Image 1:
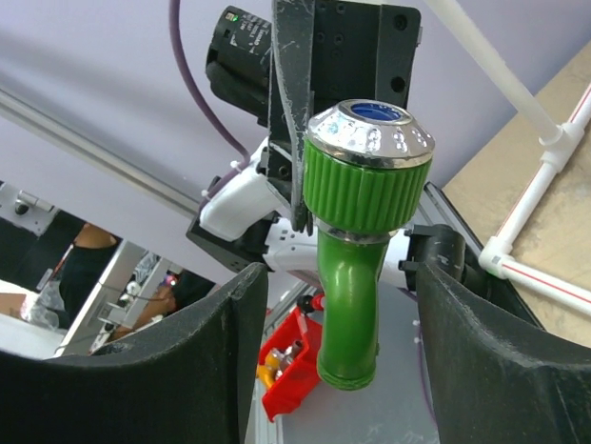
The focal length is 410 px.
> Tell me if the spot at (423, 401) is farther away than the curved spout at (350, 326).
yes
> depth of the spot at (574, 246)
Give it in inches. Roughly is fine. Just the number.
19
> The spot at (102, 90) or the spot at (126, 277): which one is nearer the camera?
spot at (102, 90)
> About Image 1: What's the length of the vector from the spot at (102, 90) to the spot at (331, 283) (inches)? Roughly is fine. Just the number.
26
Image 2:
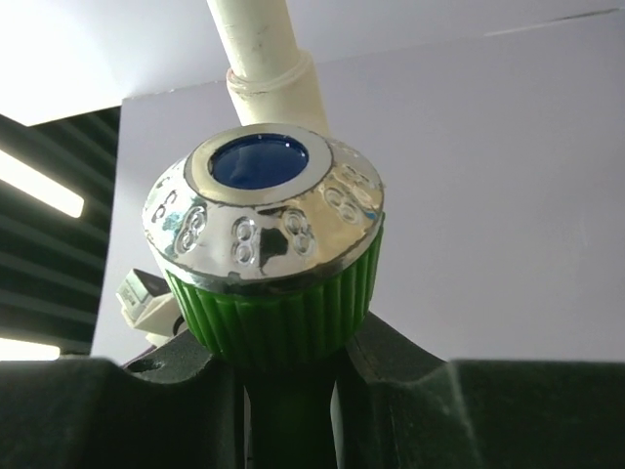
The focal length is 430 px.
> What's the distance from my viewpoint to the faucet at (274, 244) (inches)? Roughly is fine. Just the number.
3
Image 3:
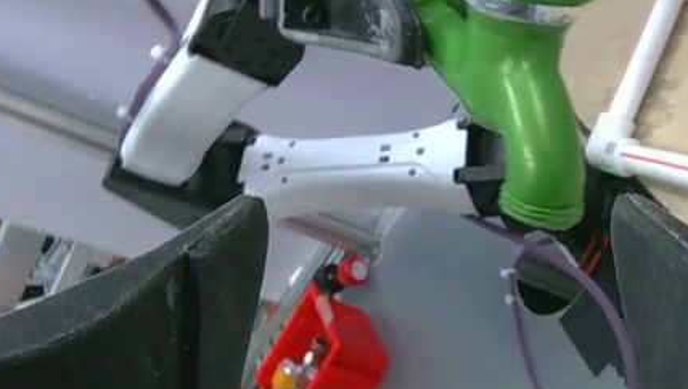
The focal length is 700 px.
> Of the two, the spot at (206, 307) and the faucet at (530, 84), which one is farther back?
faucet at (530, 84)
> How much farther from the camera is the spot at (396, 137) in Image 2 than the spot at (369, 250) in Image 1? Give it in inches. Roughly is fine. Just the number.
22
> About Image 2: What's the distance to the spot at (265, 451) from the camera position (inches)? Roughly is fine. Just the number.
4
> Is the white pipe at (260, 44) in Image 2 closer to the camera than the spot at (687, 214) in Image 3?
yes
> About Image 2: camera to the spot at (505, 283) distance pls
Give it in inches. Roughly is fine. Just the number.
23
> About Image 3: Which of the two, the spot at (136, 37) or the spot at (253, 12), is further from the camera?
spot at (136, 37)
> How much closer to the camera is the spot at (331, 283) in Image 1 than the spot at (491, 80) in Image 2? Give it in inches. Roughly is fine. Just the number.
21
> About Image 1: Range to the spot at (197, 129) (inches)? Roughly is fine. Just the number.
28
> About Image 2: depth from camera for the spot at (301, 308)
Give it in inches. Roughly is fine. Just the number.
3
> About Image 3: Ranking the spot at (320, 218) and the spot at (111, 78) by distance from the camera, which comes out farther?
spot at (320, 218)
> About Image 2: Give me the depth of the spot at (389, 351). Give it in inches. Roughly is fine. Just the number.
3
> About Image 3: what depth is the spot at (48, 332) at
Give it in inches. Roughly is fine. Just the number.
3
